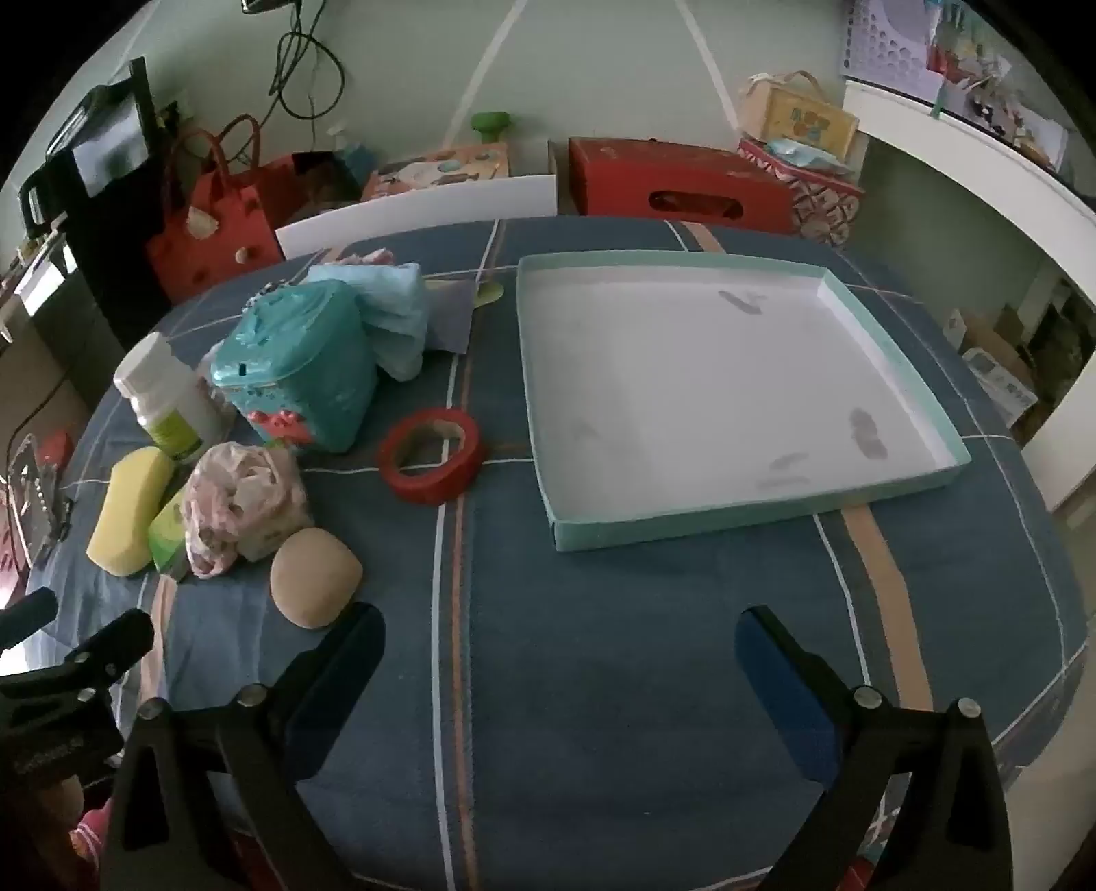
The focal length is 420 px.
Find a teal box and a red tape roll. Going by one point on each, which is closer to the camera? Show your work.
Teal box: at (294, 366), depth: about 17.2 cm
Red tape roll: at (436, 486), depth: about 20.5 cm
Comparison: 17.2 < 20.5
Closer: teal box
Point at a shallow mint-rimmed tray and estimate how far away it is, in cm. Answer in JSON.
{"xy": [698, 391], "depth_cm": 24.9}
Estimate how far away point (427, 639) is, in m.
0.173
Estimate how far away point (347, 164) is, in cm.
53.7
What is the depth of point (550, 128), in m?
0.576
